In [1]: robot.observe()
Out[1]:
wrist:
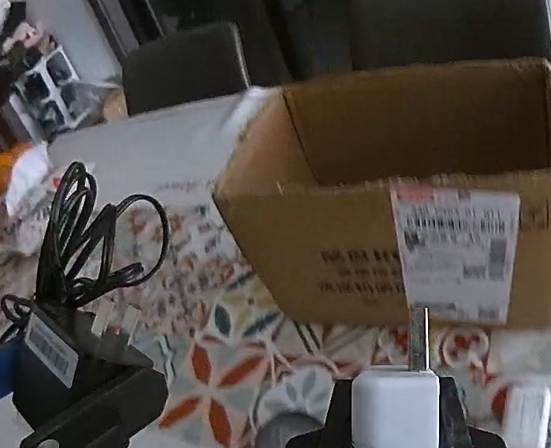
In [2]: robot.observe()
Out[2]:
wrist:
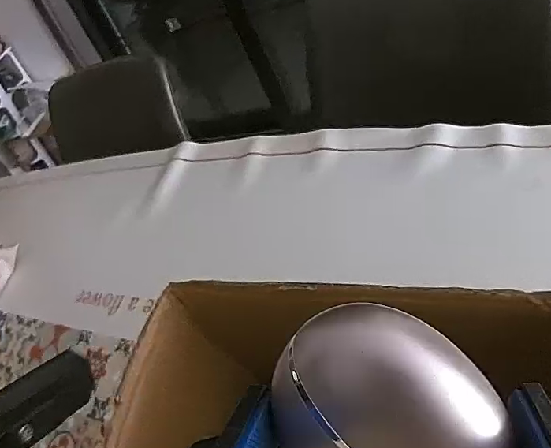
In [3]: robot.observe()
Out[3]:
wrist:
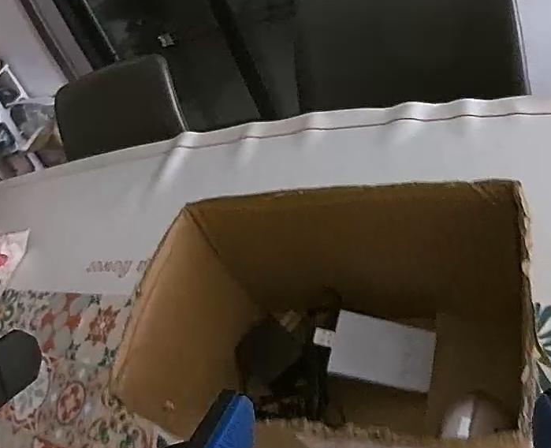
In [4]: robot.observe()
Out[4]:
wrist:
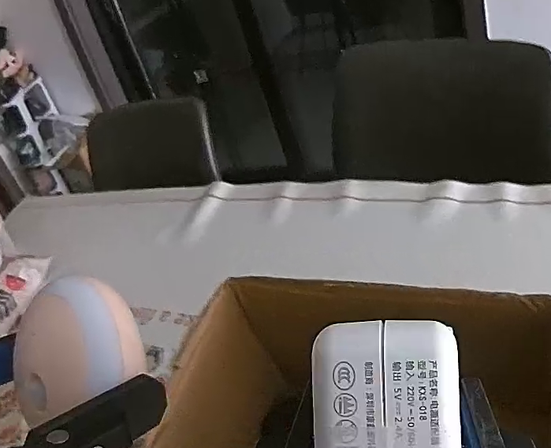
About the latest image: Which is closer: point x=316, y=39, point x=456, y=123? point x=456, y=123
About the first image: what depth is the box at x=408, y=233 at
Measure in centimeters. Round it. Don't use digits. twenty-nine centimetres
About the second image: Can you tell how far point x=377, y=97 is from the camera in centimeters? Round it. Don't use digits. sixty-nine centimetres
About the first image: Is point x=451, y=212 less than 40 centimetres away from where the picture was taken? yes
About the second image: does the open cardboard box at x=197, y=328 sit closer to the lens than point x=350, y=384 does no
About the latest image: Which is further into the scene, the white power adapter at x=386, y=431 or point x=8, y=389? point x=8, y=389
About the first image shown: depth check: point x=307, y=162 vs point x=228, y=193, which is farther point x=307, y=162
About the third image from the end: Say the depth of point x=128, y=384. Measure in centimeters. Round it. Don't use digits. twenty-five centimetres
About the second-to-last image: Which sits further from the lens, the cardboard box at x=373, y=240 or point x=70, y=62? point x=70, y=62
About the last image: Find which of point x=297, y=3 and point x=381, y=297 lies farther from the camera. point x=297, y=3
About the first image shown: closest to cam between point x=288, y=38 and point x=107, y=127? point x=107, y=127
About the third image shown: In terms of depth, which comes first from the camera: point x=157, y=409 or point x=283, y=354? point x=157, y=409
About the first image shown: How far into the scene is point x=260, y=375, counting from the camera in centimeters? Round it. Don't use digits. forty centimetres
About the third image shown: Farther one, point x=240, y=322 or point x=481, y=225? point x=240, y=322
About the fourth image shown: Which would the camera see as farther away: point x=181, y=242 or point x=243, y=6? point x=243, y=6
